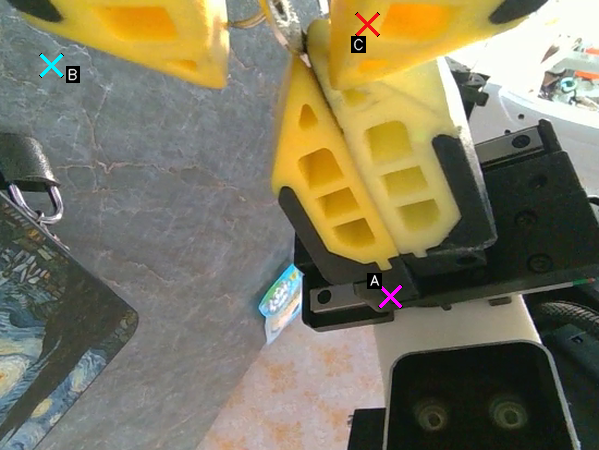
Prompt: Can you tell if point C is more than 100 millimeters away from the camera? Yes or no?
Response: no

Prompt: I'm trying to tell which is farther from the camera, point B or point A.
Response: Point B.

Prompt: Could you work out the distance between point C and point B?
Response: approx 214 millimeters

